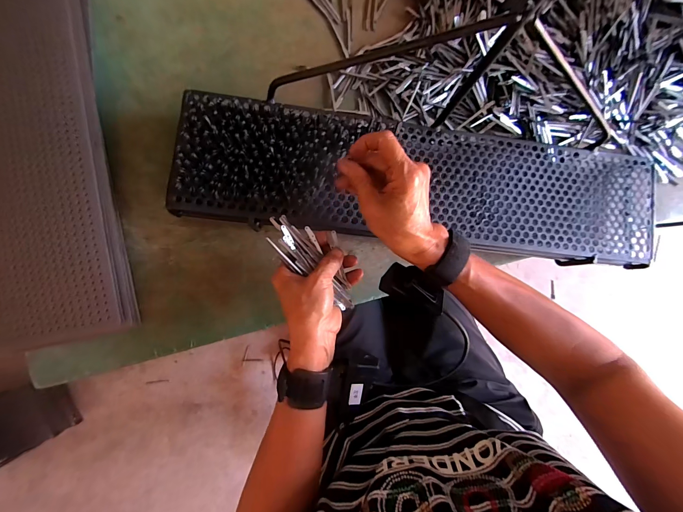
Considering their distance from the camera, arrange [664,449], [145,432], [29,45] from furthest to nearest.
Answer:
[145,432] → [29,45] → [664,449]

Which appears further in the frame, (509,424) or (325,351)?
(509,424)

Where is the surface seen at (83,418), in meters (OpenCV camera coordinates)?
(-0.713, 0.449, 0.862)

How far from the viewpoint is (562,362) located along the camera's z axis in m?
0.294

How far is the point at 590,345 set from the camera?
0.922ft

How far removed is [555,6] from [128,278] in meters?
0.653

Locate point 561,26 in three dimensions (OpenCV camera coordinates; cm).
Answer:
(29.3, -30.6, 41.6)

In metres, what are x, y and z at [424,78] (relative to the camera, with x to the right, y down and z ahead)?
(0.114, -0.244, 0.430)

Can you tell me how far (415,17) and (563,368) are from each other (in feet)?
1.622

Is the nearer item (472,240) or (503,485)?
(503,485)

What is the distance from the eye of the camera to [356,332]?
18.07 inches

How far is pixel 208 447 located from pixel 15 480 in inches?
19.68

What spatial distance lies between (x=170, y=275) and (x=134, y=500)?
88.9 cm

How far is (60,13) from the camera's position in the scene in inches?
14.98

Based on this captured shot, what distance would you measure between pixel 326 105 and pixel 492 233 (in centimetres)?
28.6

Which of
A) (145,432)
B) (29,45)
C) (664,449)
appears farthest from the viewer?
(145,432)

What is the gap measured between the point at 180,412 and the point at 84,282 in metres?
0.720

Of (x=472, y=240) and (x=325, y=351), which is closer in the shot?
(x=325, y=351)

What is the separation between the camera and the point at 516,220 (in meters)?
0.390

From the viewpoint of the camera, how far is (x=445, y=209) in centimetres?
38.3

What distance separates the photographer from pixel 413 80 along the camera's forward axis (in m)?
0.436

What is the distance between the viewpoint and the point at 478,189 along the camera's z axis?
390mm

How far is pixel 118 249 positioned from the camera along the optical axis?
0.384 meters
